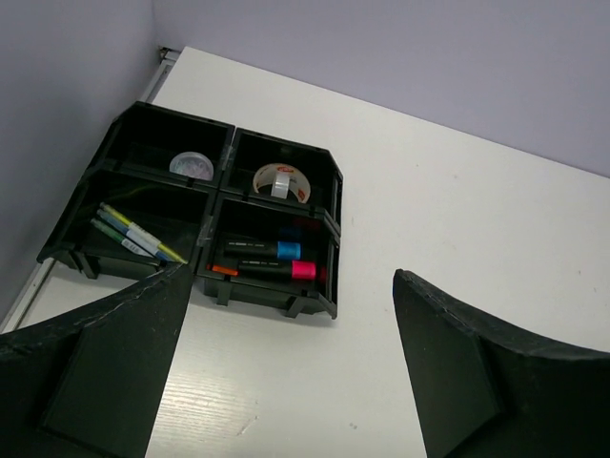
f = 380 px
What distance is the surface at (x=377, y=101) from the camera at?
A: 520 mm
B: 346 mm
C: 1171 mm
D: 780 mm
D
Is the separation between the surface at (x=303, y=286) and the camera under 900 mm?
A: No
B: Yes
B
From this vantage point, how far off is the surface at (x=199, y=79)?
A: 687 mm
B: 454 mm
A
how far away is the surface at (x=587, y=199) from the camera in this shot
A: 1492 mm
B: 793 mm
B
